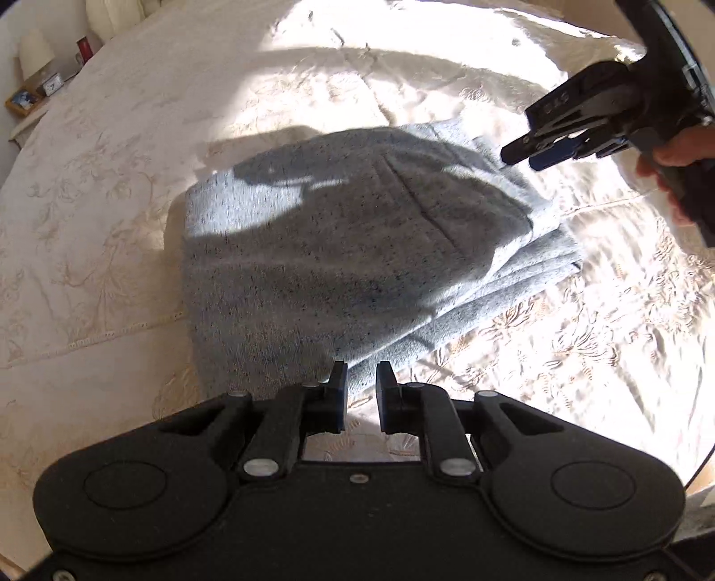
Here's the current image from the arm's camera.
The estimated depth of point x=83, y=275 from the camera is 268 mm.
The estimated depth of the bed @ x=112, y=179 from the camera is 353 mm.
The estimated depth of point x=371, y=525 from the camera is 45 mm.
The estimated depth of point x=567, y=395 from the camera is 218 mm.
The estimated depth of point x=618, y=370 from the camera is 221 mm.
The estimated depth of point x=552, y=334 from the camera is 245 mm.
